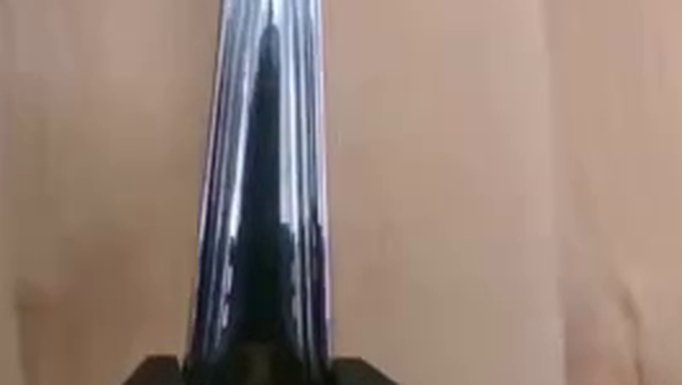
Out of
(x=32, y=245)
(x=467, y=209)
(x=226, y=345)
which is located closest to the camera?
(x=226, y=345)

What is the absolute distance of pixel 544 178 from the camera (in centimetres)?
14.8

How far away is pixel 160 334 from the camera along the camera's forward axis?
0.13m

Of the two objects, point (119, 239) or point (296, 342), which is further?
point (119, 239)

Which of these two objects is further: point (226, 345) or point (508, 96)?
point (508, 96)

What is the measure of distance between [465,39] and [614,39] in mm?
27

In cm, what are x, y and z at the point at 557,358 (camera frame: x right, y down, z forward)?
(3.6, 2.9, 15.0)

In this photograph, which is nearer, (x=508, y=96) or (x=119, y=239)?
(x=119, y=239)

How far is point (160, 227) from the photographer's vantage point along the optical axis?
0.419ft

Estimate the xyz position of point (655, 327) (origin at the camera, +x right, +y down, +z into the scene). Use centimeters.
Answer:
(5.4, 2.4, 15.6)

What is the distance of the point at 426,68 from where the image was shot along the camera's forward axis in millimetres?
142

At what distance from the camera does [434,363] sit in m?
0.14

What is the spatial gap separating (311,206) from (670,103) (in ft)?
0.27

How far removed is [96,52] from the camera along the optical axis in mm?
125

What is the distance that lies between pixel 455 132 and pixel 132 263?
0.06 meters

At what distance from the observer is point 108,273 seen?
125 millimetres

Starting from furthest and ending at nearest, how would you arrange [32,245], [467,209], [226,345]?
[467,209], [32,245], [226,345]

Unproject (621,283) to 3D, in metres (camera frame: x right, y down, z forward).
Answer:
(0.047, 0.016, 0.153)

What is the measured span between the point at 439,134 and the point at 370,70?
16mm

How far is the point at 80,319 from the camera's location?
4.88 inches

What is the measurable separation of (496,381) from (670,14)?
6.9cm

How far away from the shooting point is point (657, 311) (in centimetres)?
15.6

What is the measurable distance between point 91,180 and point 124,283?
17 millimetres
